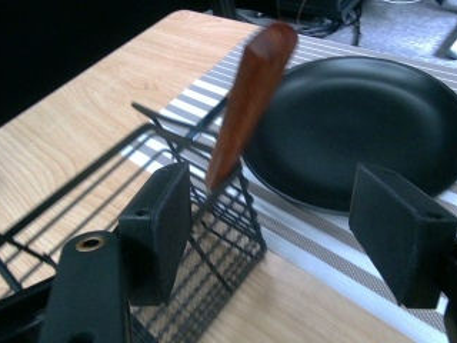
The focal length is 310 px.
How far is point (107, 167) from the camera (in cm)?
35.4
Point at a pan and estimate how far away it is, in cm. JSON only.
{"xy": [360, 110], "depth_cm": 32.5}
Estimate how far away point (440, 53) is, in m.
1.262
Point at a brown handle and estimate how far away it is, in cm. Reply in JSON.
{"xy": [269, 49], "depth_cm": 8.4}
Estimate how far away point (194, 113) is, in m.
0.386
